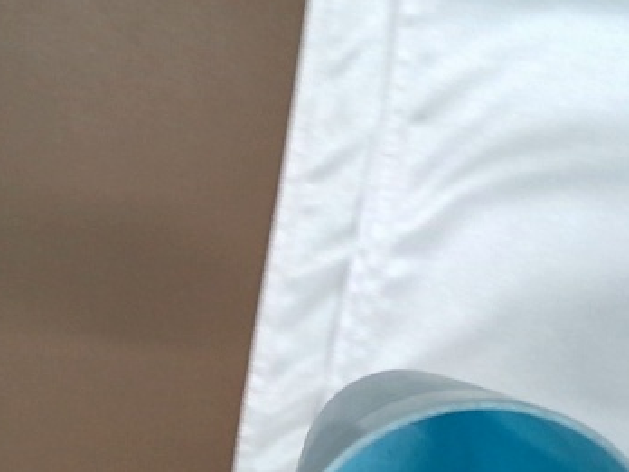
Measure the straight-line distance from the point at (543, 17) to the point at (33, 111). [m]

0.263 metres.

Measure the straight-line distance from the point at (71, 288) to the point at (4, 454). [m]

0.116 metres.

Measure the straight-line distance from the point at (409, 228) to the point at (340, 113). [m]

0.070 metres.

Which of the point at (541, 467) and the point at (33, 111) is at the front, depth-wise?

The point at (541, 467).

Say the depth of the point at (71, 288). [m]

0.391 metres.

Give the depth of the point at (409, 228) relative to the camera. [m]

0.369 metres.

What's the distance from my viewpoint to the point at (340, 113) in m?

0.361 metres.

